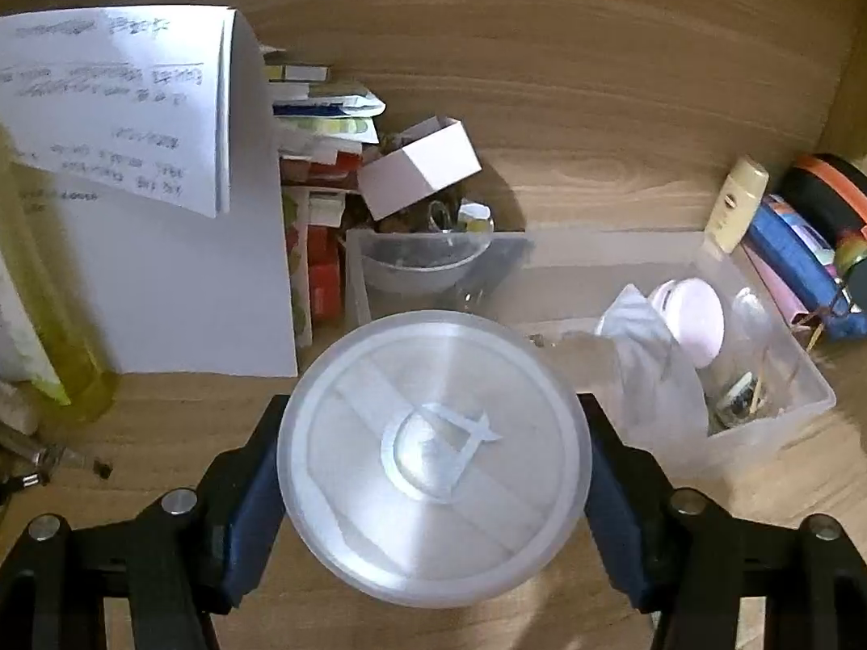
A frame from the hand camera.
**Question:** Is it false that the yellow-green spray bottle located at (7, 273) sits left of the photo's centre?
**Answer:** no

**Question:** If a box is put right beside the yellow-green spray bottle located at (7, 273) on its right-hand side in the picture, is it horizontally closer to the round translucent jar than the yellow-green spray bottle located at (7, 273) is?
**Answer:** yes

